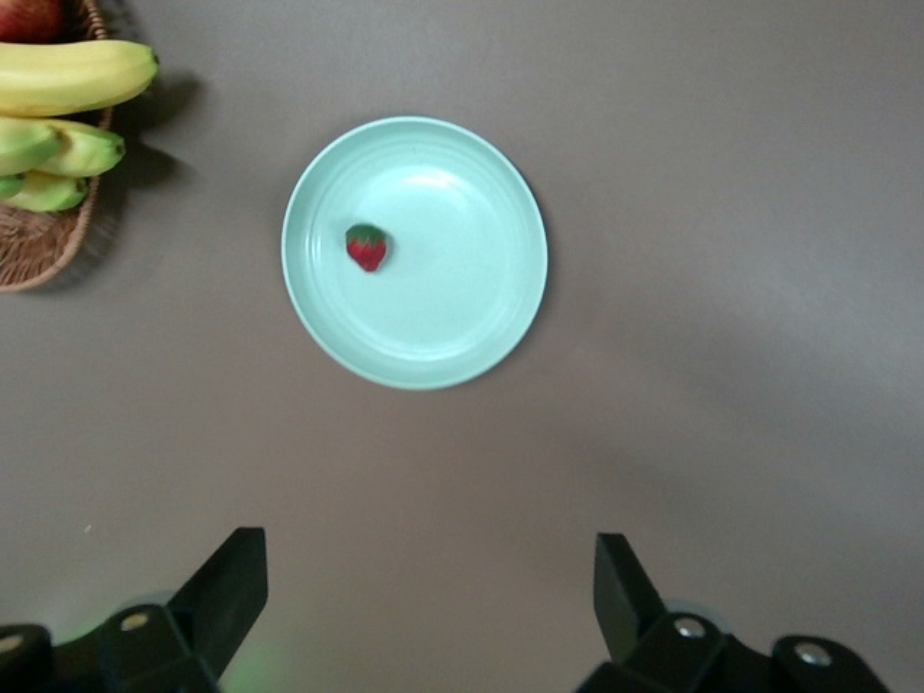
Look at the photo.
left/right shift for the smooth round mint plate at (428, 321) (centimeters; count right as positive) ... -2.1
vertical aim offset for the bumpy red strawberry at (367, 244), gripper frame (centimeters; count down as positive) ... -11.9
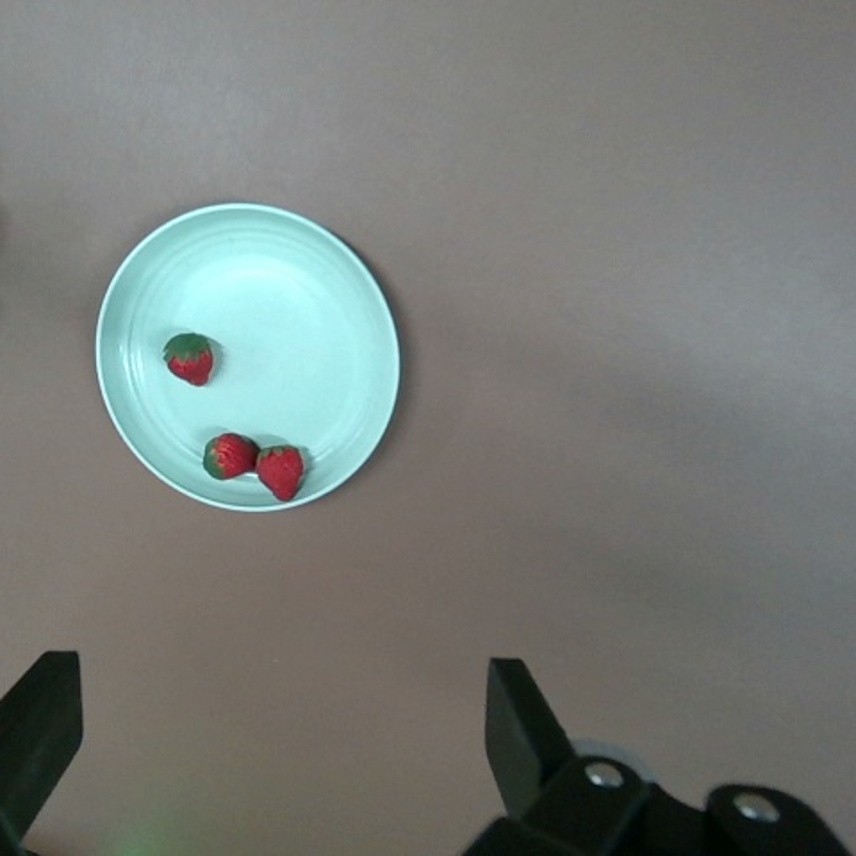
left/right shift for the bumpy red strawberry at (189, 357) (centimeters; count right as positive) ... -7.8
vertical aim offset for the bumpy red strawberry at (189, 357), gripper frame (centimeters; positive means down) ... -8.7
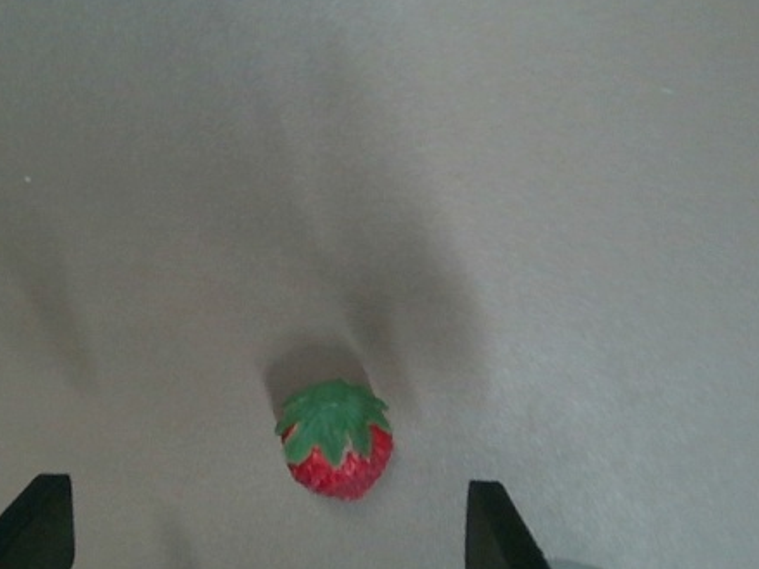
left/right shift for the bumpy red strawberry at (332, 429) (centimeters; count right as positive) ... 1.5
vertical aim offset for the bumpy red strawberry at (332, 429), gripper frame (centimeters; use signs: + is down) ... -1.7
